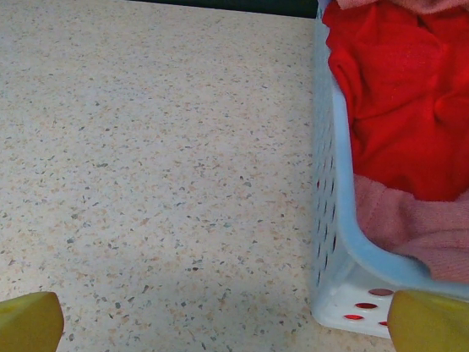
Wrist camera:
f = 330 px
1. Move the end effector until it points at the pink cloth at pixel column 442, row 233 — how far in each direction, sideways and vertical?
Right: 6.7 centimeters and up: 1.4 centimeters
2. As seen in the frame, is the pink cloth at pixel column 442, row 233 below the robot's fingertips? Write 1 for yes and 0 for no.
0
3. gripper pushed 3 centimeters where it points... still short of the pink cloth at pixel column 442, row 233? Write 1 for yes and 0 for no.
0
